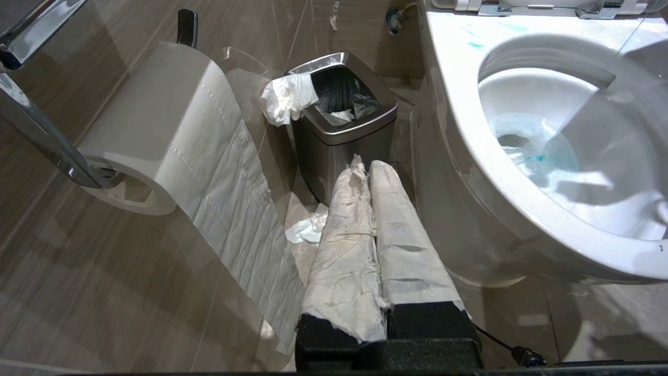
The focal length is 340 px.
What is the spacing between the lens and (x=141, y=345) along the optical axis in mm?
333

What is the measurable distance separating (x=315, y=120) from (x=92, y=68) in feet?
1.369

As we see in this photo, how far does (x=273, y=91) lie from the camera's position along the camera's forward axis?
25.50 inches

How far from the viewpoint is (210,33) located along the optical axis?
419mm

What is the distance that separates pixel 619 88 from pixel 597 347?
52.2cm

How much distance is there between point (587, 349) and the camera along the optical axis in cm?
69.0

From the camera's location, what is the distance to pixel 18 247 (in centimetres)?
20.7

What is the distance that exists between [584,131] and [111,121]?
2.307 ft

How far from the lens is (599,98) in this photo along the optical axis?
574 millimetres

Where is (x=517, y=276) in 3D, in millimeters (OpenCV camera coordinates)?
(395, 178, 708)

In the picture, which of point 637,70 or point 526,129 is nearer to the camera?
point 637,70

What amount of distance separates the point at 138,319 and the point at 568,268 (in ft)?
1.568

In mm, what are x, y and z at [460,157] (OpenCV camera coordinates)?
(174, -47, 456)

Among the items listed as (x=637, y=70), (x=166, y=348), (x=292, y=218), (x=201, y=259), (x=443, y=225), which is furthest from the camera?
(x=292, y=218)

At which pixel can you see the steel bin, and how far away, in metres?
(342, 125), 0.631 metres

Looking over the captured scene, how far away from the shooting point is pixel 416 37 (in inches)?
41.20

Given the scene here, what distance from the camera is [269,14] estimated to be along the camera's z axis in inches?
24.39

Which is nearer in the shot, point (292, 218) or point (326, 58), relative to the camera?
point (326, 58)
